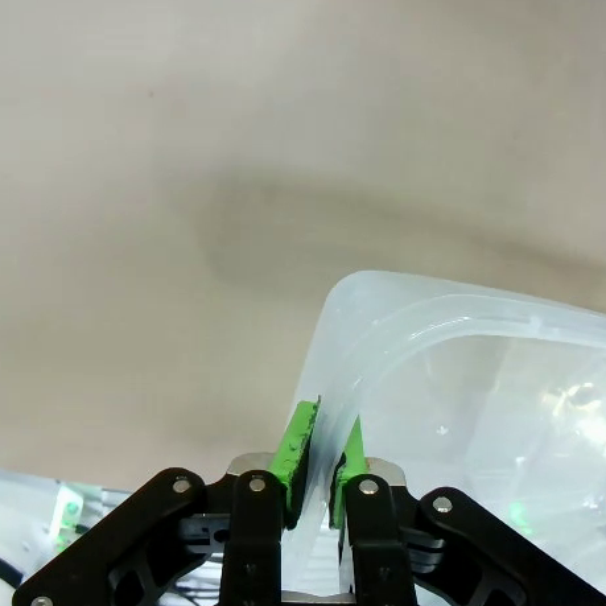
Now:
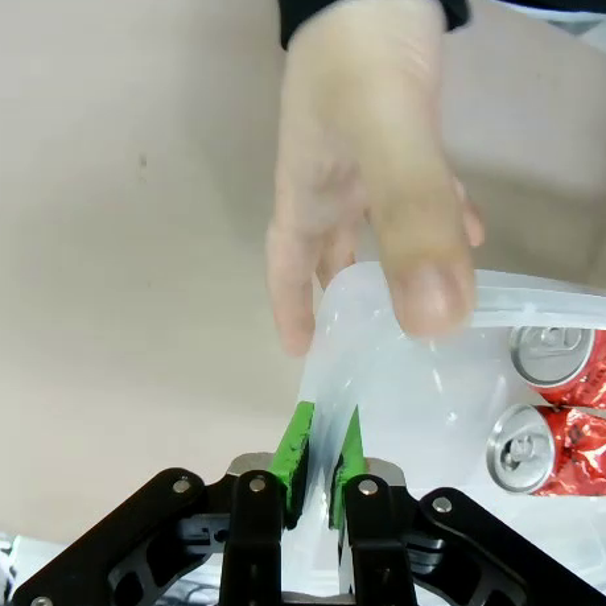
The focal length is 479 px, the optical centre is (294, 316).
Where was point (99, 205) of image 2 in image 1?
[111, 9]
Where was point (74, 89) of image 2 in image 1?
out of view
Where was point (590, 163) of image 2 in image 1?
[595, 34]
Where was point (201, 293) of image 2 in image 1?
[210, 107]
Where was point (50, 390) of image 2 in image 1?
[17, 234]
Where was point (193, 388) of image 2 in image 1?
[188, 228]
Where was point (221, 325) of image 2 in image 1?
[229, 146]
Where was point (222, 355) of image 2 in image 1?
[227, 185]
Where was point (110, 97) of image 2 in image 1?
out of view
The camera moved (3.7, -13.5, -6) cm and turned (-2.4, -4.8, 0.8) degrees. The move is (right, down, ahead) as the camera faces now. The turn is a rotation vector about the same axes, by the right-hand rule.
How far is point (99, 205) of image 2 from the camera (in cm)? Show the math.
Match in image 1: (111, 9)
Lens distortion: too large to triangulate
Depth: about 32.0 cm
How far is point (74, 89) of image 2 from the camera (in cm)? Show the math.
Match in image 1: out of view, so can't triangulate
Depth: about 28.4 cm
